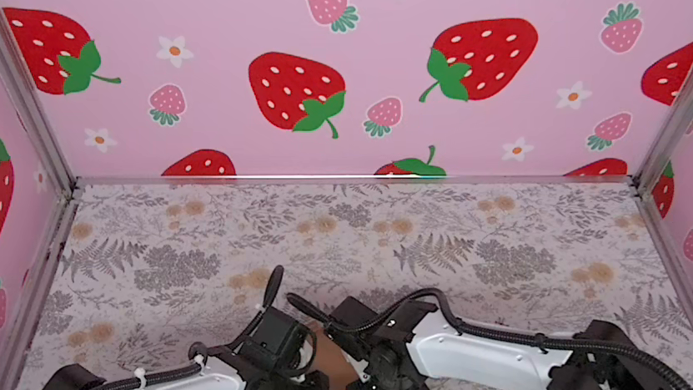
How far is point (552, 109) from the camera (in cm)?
115.0
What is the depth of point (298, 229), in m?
1.158
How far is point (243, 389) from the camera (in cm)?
66.2
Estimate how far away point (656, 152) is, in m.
1.202
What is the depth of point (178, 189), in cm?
122.4
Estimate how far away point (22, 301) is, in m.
1.106
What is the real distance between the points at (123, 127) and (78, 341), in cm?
41.5
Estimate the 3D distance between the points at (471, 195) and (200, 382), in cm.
77.2
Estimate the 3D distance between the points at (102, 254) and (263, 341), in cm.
50.9
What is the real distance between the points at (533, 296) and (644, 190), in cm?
41.4
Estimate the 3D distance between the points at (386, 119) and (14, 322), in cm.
77.0
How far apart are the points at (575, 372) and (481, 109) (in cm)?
69.8
